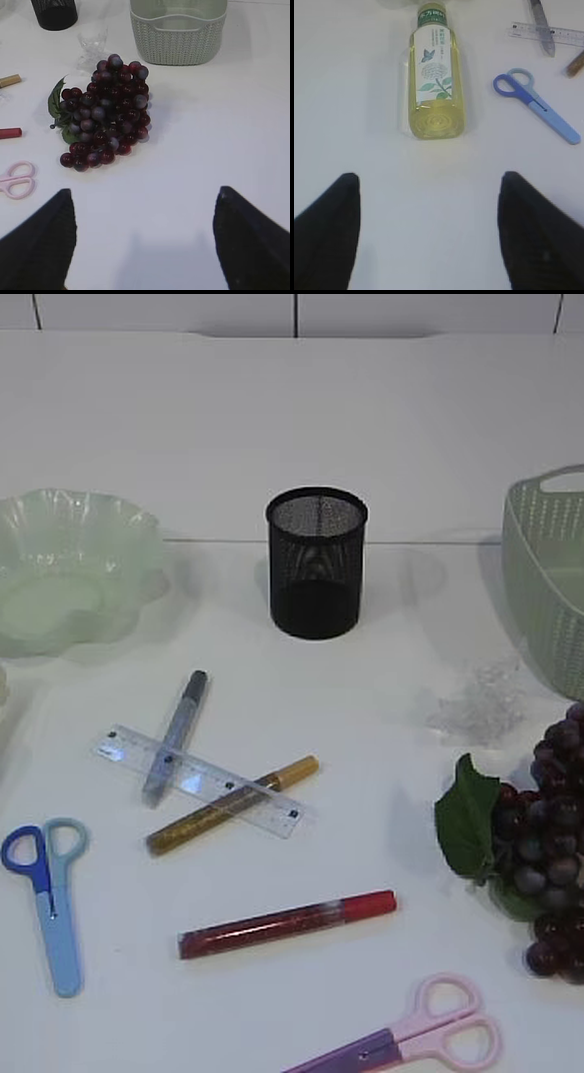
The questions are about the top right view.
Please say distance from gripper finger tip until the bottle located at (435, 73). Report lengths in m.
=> 0.277 m
